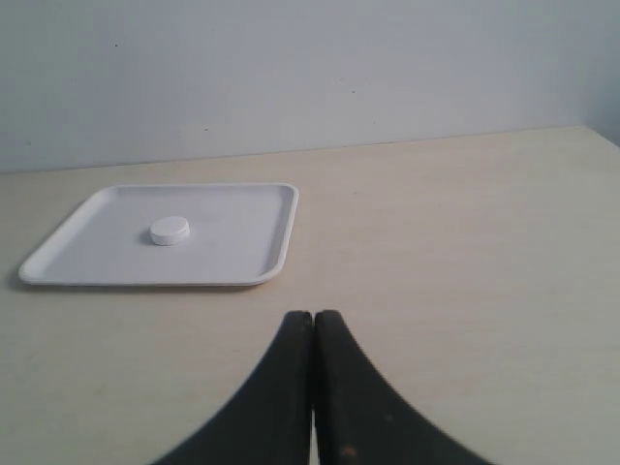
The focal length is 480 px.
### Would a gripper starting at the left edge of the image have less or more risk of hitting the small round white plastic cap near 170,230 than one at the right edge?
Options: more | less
more

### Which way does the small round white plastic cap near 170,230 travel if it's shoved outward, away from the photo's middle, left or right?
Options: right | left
left

